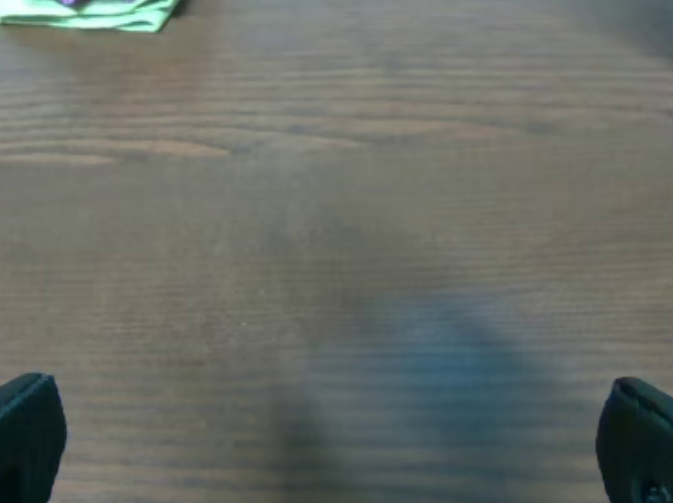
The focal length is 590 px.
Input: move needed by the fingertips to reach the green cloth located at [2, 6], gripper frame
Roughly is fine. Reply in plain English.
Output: To get to the green cloth located at [2, 6]: 22 centimetres to the left, 2 centimetres up and 35 centimetres forward.
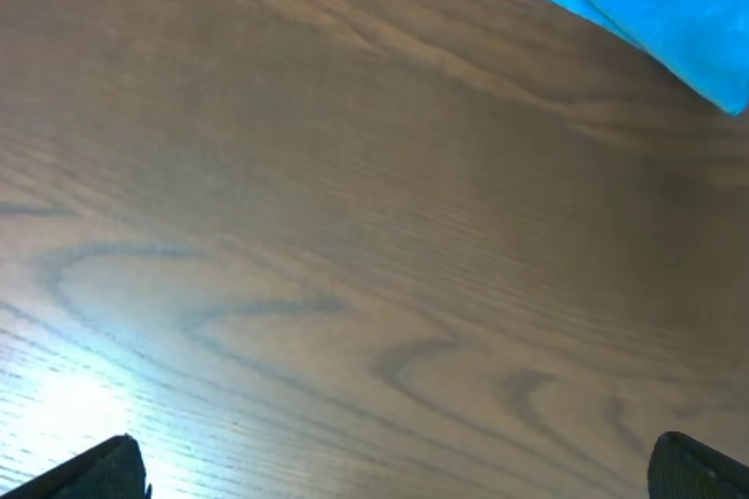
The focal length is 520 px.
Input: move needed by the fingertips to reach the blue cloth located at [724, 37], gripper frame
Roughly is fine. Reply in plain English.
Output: To get to the blue cloth: 23 centimetres to the right, 8 centimetres up and 33 centimetres forward.
